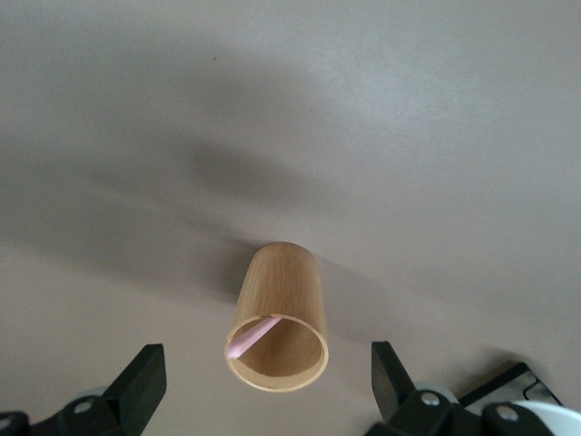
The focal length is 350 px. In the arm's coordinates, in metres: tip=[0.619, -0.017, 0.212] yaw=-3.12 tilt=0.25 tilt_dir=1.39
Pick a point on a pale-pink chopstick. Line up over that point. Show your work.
Pale-pink chopstick: pixel (249, 338)
Going straight down, the gripper lands at: (289, 205)
Gap right in the picture ~ -0.030 m
Gap up in the picture ~ -0.078 m
Picture right, in the arm's axes = (cos(yaw), sin(yaw)) = (cos(-3.12), sin(-3.12)) = (-1.000, -0.022)
Picture up, in the arm's axes = (-sin(yaw), cos(yaw)) = (0.022, -1.000)
Move = gap right * picture right + gap up * picture up = -0.030 * (-1.000, -0.022) + (-0.078) * (0.022, -1.000) = (0.028, 0.079) m
Target = tip + move = (0.619, -0.017) + (0.028, 0.079) = (0.647, 0.062) m
Distance to move = sqrt(0.028**2 + 0.079**2) = 0.084 m
Lined up before the move (within 0.02 m)? 0.084 >= 0.02, so no
